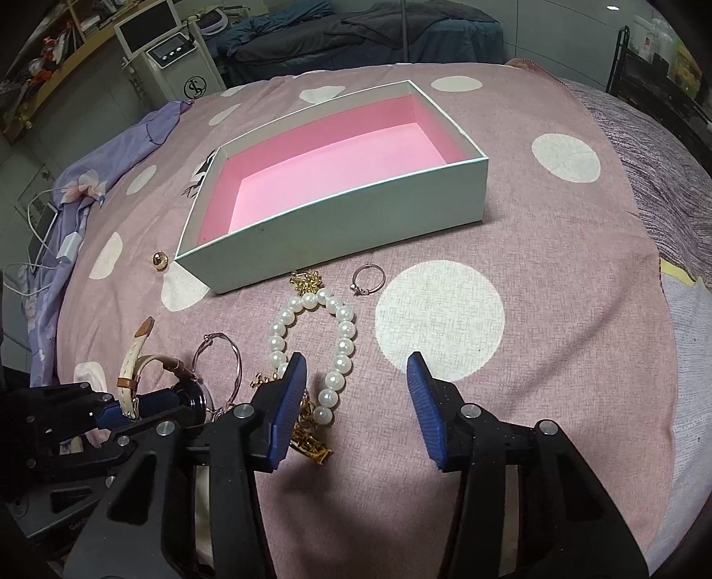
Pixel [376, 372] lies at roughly 13.2 centimeters from the camera.
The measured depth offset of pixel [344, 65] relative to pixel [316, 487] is 62.3 centimeters.
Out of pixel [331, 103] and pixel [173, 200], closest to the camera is pixel [331, 103].
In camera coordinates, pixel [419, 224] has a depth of 15.7 centimeters.
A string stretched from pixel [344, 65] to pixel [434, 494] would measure 108.8 centimeters.
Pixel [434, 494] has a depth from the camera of 9.3 centimeters.
